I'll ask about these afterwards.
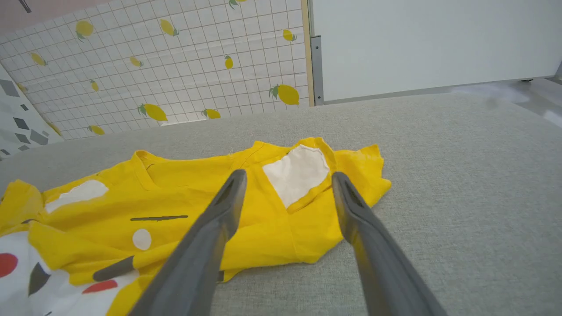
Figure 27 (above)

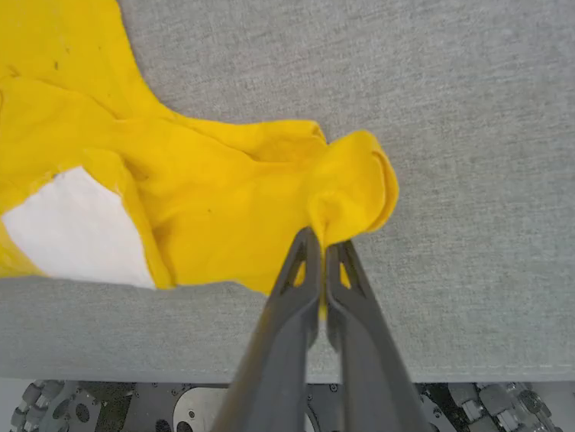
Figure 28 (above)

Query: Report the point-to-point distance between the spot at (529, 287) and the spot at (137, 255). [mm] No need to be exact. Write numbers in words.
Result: one hundred forty-eight millimetres
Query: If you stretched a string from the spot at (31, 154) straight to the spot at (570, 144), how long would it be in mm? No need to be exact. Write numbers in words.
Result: two hundred fourteen millimetres
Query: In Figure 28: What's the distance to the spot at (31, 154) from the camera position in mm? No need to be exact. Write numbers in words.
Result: one hundred seventy millimetres
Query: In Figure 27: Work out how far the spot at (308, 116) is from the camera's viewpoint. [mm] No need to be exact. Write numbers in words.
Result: three hundred thirty-nine millimetres
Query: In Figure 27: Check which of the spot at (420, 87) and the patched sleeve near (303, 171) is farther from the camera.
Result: the spot at (420, 87)
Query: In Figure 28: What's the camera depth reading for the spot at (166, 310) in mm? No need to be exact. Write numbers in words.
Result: one hundred ninety-five millimetres
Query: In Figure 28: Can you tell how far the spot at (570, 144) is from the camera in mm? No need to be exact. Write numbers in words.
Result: one hundred sixteen millimetres
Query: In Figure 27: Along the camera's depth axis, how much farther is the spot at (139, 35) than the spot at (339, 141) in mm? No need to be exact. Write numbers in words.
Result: four hundred eighty-three millimetres
